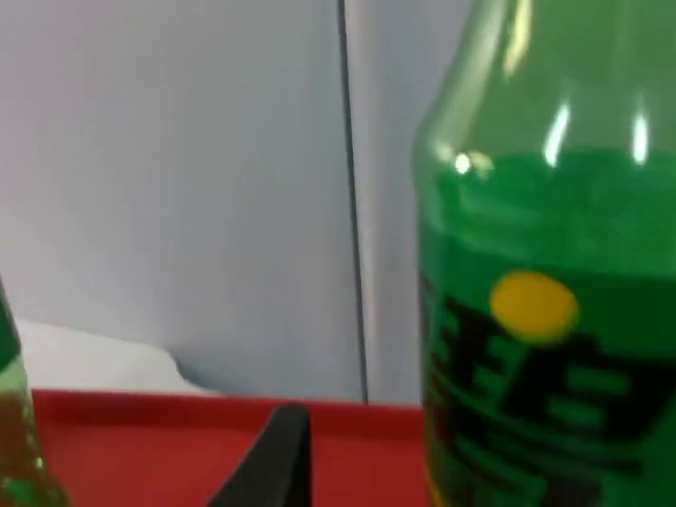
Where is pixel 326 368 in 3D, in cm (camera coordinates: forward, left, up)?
(33.7, 0.5, -5.0)

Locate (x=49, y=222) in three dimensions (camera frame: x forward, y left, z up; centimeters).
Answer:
(38.9, 17.2, 3.0)

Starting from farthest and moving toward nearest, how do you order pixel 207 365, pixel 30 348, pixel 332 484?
pixel 30 348 > pixel 207 365 > pixel 332 484

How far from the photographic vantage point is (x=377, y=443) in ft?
0.936

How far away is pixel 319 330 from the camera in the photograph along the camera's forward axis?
329 millimetres

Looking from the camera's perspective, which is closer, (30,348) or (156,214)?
(156,214)

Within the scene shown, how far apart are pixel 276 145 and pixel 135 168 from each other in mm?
89

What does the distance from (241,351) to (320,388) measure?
5.1cm

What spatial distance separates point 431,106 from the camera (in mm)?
257

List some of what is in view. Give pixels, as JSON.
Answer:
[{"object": "bottle", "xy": [549, 317]}]

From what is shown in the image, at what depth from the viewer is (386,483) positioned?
10.46 inches

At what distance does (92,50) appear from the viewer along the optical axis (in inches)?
12.59

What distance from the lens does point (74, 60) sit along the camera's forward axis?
0.327 metres

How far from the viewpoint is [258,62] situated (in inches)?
11.11

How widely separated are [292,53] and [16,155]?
19.7 cm

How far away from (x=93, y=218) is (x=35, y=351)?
10.1cm

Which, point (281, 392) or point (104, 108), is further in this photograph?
point (281, 392)

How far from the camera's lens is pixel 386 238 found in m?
0.290
